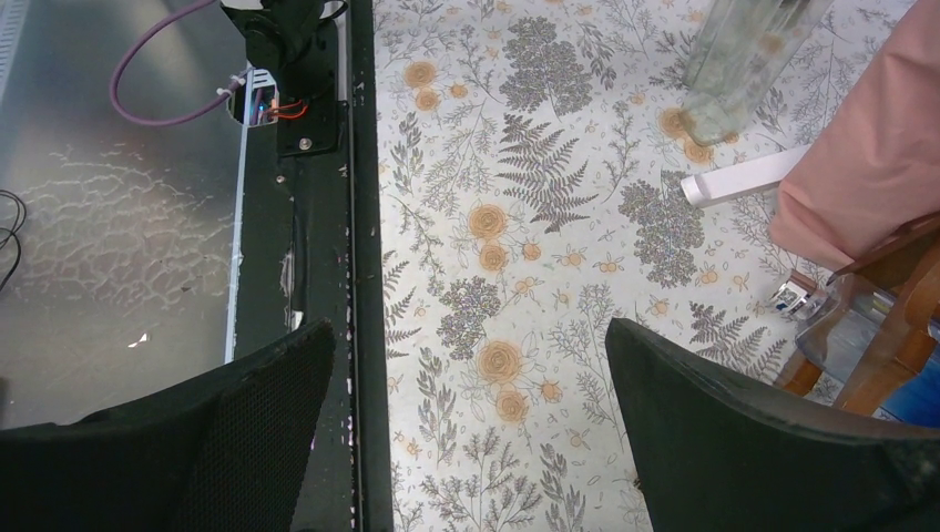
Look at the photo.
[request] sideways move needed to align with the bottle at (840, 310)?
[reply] right 27.8 cm
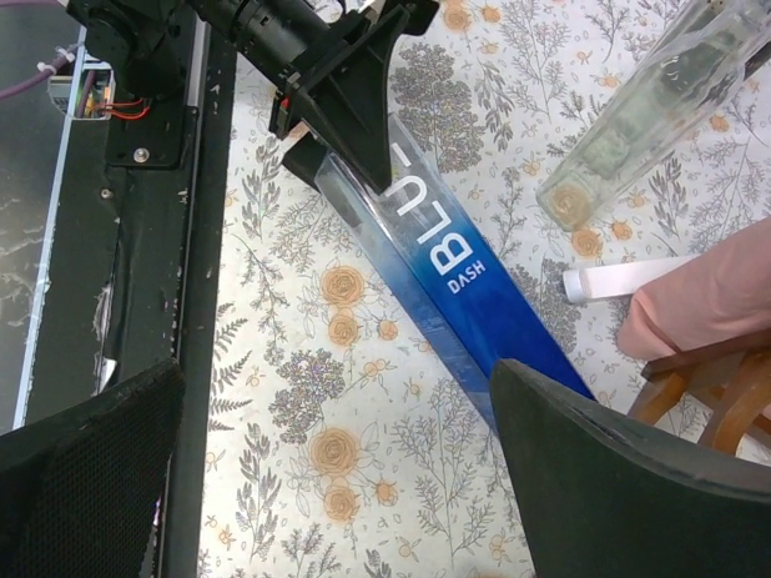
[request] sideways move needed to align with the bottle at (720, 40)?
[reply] right 24.2 cm
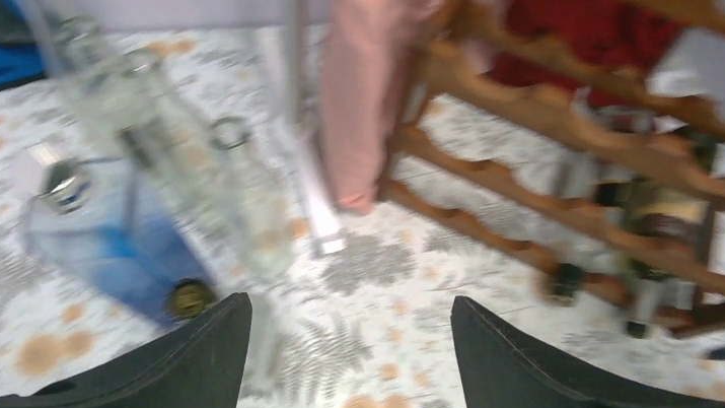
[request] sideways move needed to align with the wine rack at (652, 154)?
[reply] right 23.3 cm
